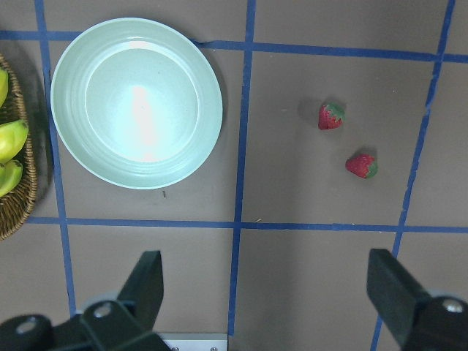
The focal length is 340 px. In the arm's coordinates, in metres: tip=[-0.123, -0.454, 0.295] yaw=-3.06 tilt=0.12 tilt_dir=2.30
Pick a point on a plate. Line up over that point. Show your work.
Plate: at (137, 102)
Spot straight below the gripper: (237, 137)
Offset right in the image ≈ -0.121 m
Offset up in the image ≈ 0.047 m
Image right, in the arm's axes = (cos(yaw), sin(yaw)) = (cos(-3.06), sin(-3.06)) = (-0.997, -0.082)
Image up, in the arm's axes = (-sin(yaw), cos(yaw)) = (0.082, -0.997)
Move = offset right * image right + offset up * image up = -0.121 * (-0.997, -0.082) + 0.047 * (0.082, -0.997) = (0.124, -0.037) m
Goal = tip + move = (-0.123, -0.454) + (0.124, -0.037) = (0.001, -0.491) m
Distance to move = sqrt(0.124^2 + (-0.037)^2) = 0.129 m
Lined up to begin with (within 0.02 m)? 0.129 >= 0.02, so no
